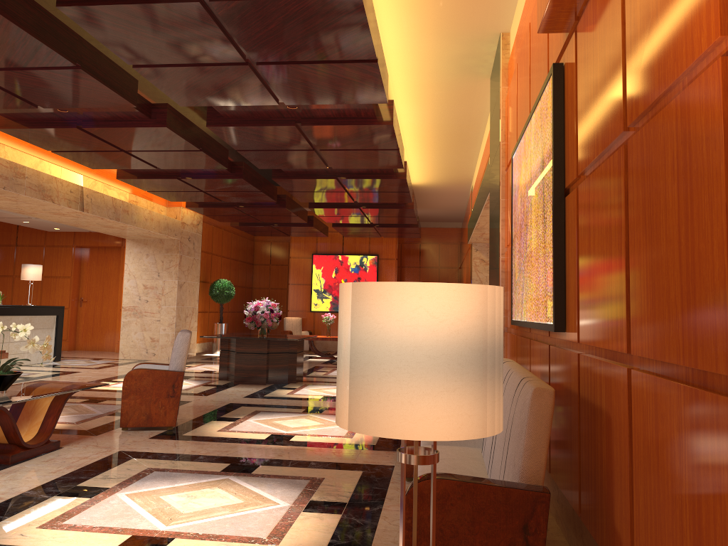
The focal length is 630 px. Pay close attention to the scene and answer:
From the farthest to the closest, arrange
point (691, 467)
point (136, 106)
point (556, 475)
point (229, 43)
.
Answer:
point (136, 106), point (229, 43), point (556, 475), point (691, 467)

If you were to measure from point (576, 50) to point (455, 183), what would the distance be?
1136cm

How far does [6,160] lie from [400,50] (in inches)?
222

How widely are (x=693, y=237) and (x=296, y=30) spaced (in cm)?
371

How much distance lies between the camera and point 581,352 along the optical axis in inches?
118

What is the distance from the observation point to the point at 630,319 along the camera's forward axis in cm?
222

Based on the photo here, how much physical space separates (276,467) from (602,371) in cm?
306

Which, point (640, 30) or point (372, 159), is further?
point (372, 159)

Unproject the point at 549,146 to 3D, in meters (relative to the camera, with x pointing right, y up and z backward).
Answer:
(1.04, 0.57, -3.53)

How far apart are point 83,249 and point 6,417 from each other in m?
12.8

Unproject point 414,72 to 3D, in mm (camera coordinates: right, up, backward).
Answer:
(633, 2180, -7850)

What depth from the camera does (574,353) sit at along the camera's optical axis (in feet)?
10.0

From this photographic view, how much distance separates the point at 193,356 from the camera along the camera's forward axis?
15.3 meters

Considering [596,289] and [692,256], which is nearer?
[692,256]

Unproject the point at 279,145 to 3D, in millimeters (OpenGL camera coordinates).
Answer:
(-1072, 1304, -8019)

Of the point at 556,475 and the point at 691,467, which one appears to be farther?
the point at 556,475

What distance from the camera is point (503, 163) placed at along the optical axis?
6.52 metres

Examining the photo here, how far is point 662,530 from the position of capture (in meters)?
1.84

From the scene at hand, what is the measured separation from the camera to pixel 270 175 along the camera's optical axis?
556 inches

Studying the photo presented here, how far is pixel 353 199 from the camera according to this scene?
1196cm

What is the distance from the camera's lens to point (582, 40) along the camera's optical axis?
2.98 metres

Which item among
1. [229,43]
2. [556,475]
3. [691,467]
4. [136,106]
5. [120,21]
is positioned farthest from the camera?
[136,106]

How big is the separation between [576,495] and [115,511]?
8.55 ft
